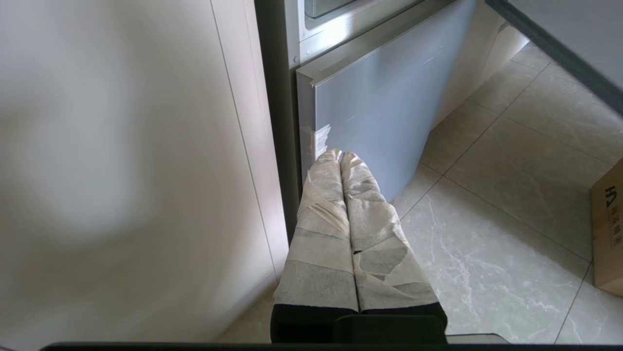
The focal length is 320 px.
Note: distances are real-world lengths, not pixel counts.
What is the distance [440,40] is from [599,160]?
1295 millimetres

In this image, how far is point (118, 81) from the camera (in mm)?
369

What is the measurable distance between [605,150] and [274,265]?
1.693m

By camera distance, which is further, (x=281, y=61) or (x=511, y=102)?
(x=511, y=102)

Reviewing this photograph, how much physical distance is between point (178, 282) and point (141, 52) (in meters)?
0.494

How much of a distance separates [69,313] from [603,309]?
4.898 ft

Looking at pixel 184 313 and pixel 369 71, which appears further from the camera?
pixel 184 313

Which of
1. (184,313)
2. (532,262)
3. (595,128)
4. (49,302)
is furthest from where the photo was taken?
(595,128)

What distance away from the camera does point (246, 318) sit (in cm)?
104.5

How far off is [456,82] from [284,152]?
99.3 cm

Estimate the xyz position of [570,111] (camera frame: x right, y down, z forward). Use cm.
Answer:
(142.9, -36.1, 174.1)

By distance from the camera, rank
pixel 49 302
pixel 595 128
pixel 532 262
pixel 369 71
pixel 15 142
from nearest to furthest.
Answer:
pixel 15 142
pixel 49 302
pixel 369 71
pixel 532 262
pixel 595 128

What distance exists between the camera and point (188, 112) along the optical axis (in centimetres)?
46.5

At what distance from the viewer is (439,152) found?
1530mm

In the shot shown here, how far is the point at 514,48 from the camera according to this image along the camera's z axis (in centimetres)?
187.4

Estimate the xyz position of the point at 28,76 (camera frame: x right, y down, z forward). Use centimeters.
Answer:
(-27.5, -9.7, 30.9)

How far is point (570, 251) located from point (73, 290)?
152.4 centimetres

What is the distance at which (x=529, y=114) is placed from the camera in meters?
1.721

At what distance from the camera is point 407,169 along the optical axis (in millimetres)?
1236

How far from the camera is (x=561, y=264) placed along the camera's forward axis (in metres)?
1.158

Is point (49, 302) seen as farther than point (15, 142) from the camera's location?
Yes

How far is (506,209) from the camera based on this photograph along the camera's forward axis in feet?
4.329

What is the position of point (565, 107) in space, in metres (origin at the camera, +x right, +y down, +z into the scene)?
(1.415, -0.386, 1.760)
